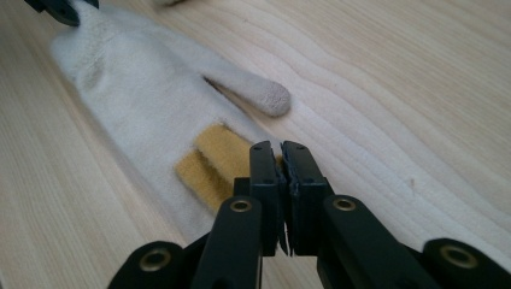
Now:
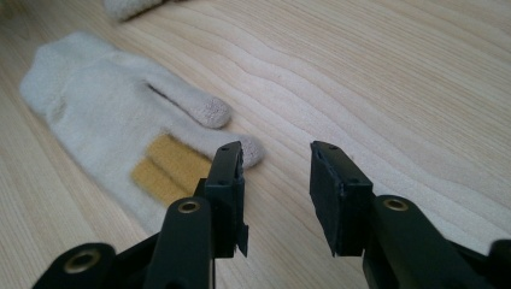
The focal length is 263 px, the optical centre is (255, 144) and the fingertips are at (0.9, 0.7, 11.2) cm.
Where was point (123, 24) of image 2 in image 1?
[167, 9]
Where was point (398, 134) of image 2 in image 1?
[462, 161]
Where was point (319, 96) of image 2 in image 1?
[379, 112]
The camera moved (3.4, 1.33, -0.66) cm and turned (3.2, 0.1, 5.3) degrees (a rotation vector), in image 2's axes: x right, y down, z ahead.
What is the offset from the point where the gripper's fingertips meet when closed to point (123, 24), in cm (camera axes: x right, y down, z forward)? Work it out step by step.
Same point in image 1: (167, 9)
Lens distortion: small
Without the rotation = (167, 9) rotated by (-3.2, -0.1, -5.3) degrees = (158, 35)
Shift in x = 158 - 123 = 35 px
Pixels from centre = 158 - 255 = -97 px
Depth = (focal length * move right - pixels from centre * move ahead) / shift = (263 * 3.4 - (-97) * (-0.66)) / 35 = (894.2 - 64.02) / 35 = 830.18 / 35 = 23.7 cm
Right of the camera = (x - centre x) * depth / focal length = (123 - 255) * 23.7 / 263 = -11.9 cm
Down from the camera = (y - centre y) * depth / focal length = (24 - 144) * 23.7 / 263 = -10.8 cm
From the fingertips = (right, down, depth) - fingertips = (-11.9, -10.8, 23.7) - (0.9, 0.7, 11.2) = (-12.8, -11.5, 12.5) cm
Between the fingers? no
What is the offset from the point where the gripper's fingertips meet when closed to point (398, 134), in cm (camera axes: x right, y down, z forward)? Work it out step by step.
Same point in image 1: (462, 161)
Lens distortion: small
Without the rotation = (462, 161) rotated by (-3.2, -0.1, -5.3) degrees = (463, 157)
Shift in x = 463 - 398 = 65 px
Pixels from centre = 463 - 255 = 208 px
Depth = (focal length * move right - pixels from centre * move ahead) / shift = (263 * 3.4 - 208 * (-0.66)) / 65 = (894.2 - (-137.28)) / 65 = 1031.48 / 65 = 15.9 cm
Right of the camera = (x - centre x) * depth / focal length = (398 - 255) * 15.9 / 263 = 8.6 cm
Down from the camera = (y - centre y) * depth / focal length = (134 - 144) * 15.9 / 263 = -0.6 cm
From the fingertips = (right, down, depth) - fingertips = (8.6, -0.6, 15.9) - (0.9, 0.7, 11.2) = (7.7, -1.3, 4.7) cm
Between the fingers? no
